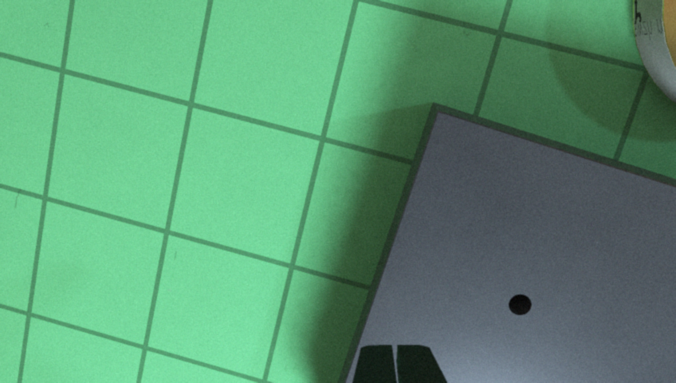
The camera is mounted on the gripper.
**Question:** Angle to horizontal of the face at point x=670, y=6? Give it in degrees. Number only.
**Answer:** 45

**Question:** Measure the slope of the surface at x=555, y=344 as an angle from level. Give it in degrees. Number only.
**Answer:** 0

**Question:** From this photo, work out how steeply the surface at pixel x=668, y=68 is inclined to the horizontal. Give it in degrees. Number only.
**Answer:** 90

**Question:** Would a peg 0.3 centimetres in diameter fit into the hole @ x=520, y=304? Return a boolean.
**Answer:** True

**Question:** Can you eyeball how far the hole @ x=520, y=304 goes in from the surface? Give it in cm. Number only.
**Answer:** 1.3

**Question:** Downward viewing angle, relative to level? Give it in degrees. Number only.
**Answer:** 77

